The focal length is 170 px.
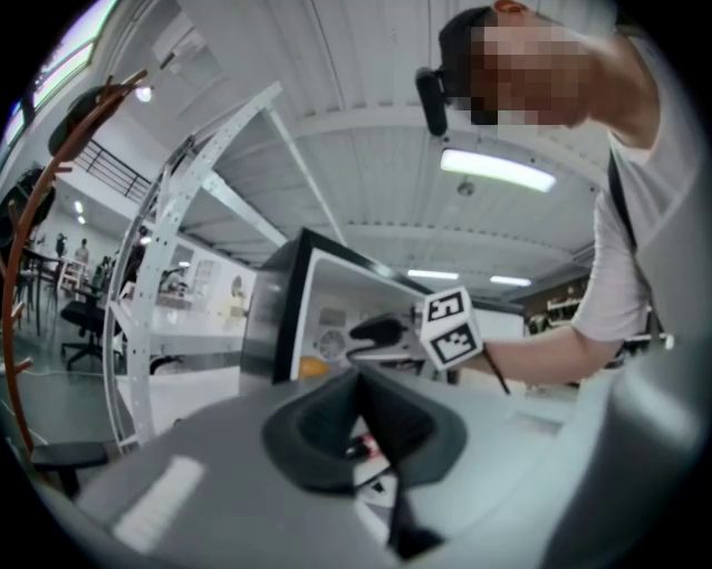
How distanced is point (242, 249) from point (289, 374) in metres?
0.886

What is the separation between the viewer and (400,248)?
3573 mm

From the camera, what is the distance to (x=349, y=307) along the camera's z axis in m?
0.491

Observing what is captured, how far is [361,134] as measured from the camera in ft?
4.335

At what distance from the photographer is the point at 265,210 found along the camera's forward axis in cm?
111.0

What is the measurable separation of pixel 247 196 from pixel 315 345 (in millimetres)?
1133

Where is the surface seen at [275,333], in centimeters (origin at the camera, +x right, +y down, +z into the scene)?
(-9.1, 5.5, 17.6)

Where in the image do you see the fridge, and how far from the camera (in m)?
(324, 300), 0.435 m

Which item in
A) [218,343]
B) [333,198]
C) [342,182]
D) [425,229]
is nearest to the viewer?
[218,343]

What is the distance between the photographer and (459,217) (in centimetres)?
226.2

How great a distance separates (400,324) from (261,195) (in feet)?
3.824

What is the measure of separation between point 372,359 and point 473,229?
3158 mm

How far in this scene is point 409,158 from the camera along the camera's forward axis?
4.992 ft

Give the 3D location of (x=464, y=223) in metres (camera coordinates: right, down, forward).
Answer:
(1.771, -0.995, 2.373)

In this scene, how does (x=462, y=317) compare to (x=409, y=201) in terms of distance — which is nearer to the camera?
(x=462, y=317)

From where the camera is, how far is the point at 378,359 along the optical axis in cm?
23.0

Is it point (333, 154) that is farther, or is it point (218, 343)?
point (333, 154)

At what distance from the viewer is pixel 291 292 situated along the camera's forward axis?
17.9 centimetres
